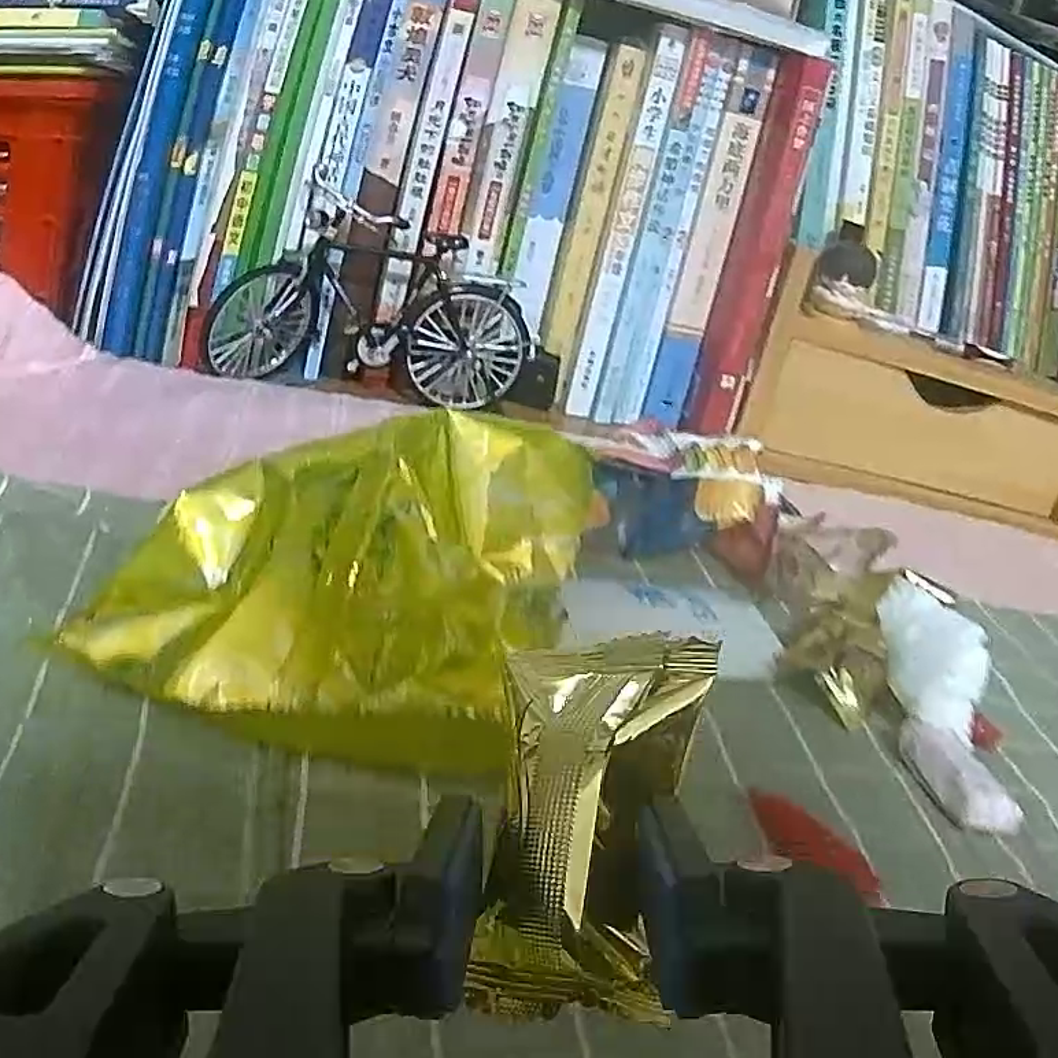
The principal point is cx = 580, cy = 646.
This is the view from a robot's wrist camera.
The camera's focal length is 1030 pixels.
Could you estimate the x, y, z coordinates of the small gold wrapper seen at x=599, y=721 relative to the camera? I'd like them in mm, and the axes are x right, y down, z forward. (5, 21, 150)
